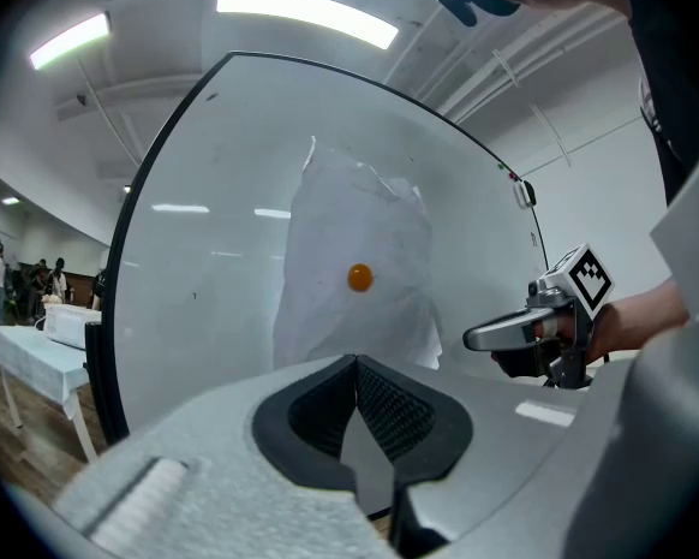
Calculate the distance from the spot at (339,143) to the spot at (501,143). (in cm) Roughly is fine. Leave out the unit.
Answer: 203
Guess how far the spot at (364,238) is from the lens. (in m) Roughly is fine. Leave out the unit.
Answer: 0.23
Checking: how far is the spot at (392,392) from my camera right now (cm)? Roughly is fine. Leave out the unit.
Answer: 8
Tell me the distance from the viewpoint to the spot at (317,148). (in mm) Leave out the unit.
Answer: 228
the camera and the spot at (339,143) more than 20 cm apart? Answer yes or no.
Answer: Yes.
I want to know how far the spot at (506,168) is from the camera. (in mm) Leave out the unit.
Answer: 524
